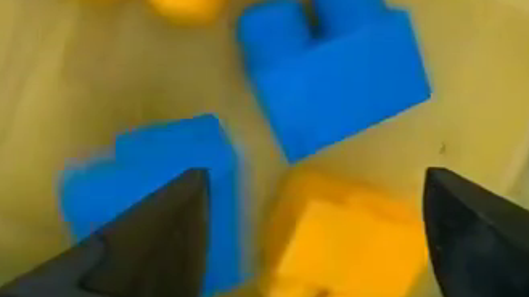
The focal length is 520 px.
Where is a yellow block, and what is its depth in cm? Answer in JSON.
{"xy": [346, 246], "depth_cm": 22.6}
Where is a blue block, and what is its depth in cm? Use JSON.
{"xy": [340, 76], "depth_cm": 18.9}
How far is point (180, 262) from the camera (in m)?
0.08
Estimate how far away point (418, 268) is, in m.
0.24
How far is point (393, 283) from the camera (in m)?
0.24
